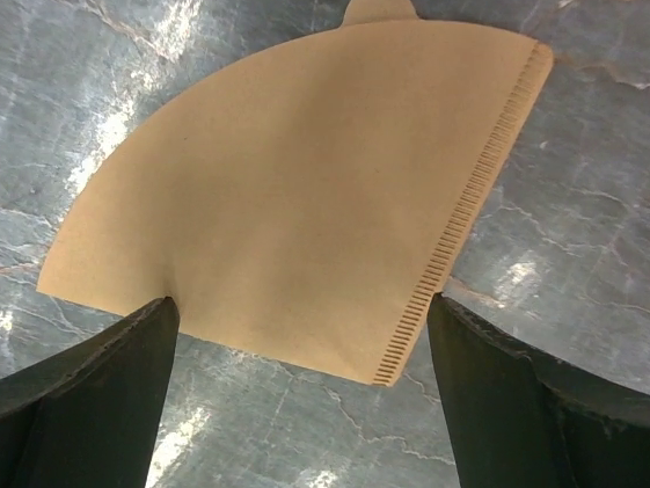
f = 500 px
the surface at column 585, row 250 distance from the surface at column 38, row 400: 6 in
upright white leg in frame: No
brown paper coffee filter in frame: Yes
